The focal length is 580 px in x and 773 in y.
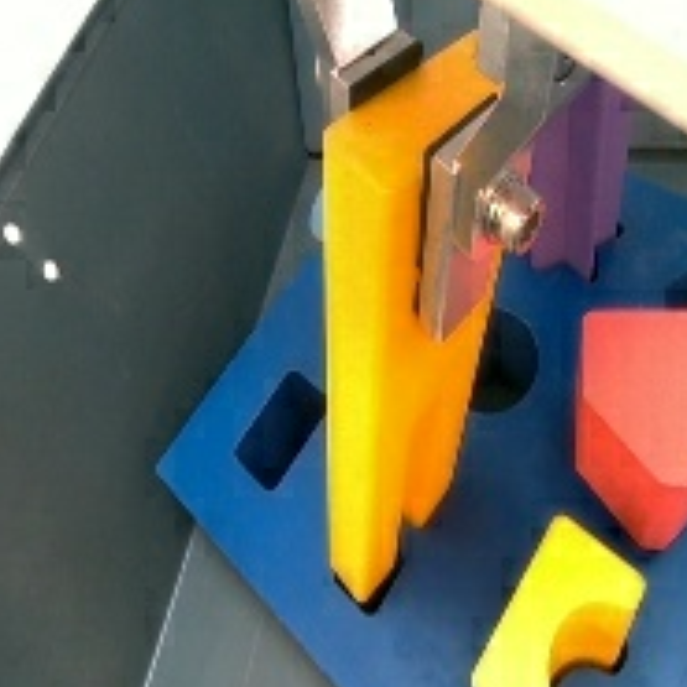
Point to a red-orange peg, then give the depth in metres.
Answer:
(662, 417), 0.179 metres

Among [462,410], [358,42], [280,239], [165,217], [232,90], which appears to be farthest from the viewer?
[280,239]

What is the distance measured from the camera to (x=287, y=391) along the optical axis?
11.83 inches

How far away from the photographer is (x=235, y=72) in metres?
0.383

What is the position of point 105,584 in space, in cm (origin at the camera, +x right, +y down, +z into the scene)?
(-11.8, 9.1, 29.0)

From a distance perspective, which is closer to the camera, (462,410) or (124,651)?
(462,410)

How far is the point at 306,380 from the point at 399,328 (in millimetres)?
151

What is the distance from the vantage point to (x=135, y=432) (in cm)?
31.0

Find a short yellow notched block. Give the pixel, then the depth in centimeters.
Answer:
[558,648], 17.5 centimeters

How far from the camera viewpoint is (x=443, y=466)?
22.4 centimetres

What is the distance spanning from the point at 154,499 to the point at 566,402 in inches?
8.47

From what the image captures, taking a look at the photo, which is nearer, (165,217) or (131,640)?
(131,640)

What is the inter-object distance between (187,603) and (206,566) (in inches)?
0.67

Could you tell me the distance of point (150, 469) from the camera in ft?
1.037

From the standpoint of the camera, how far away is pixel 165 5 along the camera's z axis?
1.106ft

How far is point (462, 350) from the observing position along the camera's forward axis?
18.3cm

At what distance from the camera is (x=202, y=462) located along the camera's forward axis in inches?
11.26

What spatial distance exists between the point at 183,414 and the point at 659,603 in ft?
0.817

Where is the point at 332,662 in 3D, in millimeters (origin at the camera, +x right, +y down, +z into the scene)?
(-4, 94, 224)
